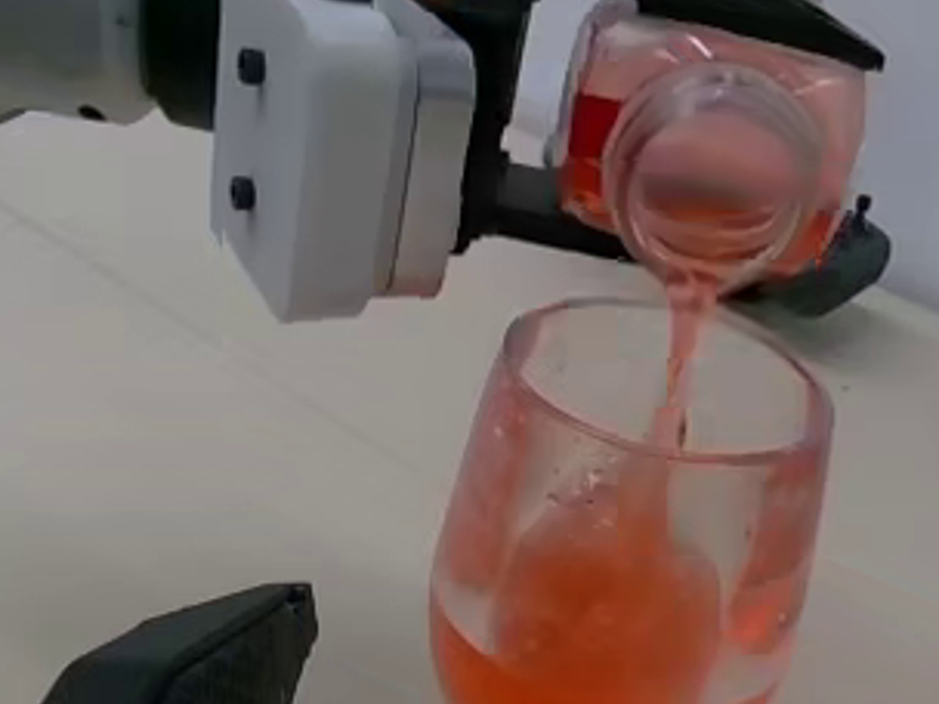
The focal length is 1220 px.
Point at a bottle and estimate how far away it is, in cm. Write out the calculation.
Location: (702, 149)
Edges: (562, 111), (846, 199)
Size in the image = √((846 - 562)² + (199 - 111)²) = 297 px
Actual size ≈ 5.8 cm
Depth = focal length · actual size / size in the image = 1220 · 5.8 / 297 = 23.8 cm
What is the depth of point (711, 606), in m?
0.22
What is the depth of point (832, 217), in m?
0.24
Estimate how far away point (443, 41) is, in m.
0.20
